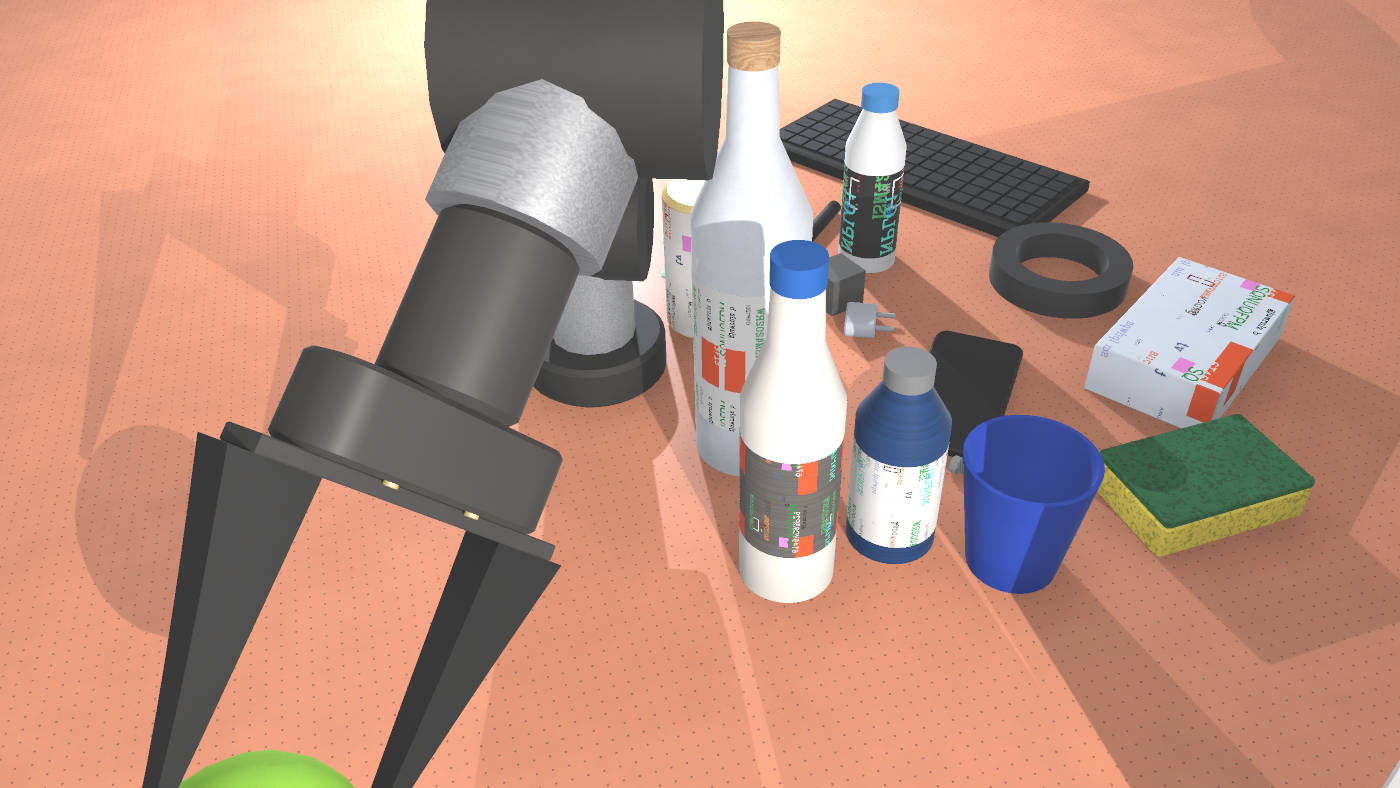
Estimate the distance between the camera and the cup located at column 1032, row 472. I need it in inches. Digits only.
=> 28.1
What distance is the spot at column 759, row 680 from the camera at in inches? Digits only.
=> 25.6
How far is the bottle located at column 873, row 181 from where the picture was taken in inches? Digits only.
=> 36.7
